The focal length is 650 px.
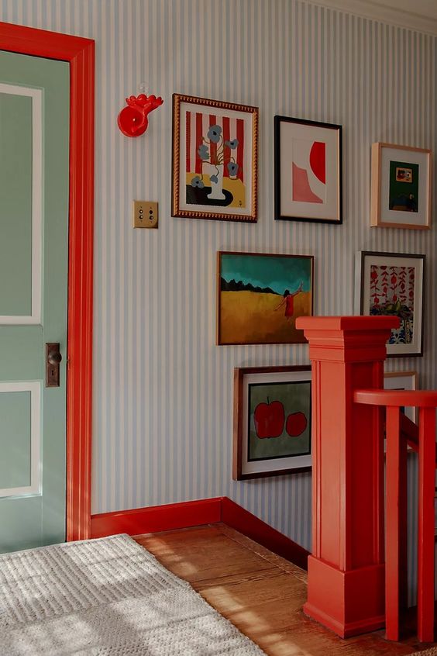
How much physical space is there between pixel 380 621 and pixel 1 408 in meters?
1.47

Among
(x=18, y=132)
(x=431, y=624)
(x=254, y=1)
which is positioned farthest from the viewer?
(x=254, y=1)

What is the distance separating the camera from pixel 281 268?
2.91 meters

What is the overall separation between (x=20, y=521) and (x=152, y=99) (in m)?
1.67

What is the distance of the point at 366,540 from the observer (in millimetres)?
1781

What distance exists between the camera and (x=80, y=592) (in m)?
1.98

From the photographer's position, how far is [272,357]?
9.59 feet

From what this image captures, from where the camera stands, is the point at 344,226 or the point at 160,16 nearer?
the point at 160,16

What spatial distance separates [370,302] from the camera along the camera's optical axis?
3166 mm

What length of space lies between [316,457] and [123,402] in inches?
39.6

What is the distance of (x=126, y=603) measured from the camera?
192 cm

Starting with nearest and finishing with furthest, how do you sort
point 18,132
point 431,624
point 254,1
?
1. point 431,624
2. point 18,132
3. point 254,1

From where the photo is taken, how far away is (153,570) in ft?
7.13

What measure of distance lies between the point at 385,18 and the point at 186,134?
127 centimetres

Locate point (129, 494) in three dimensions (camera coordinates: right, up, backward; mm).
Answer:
(-362, -672, -2615)

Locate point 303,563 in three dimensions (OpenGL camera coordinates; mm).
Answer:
(394, -1091, -3002)

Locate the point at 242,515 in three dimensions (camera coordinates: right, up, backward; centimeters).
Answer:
(10, -82, -283)

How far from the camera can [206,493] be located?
2.78 meters

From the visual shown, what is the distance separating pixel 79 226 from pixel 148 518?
1199 mm

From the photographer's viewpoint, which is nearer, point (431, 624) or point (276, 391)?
point (431, 624)

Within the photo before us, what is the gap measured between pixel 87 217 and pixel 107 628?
4.80 ft

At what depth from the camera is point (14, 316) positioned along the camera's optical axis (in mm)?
2408

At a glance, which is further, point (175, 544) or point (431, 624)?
point (175, 544)
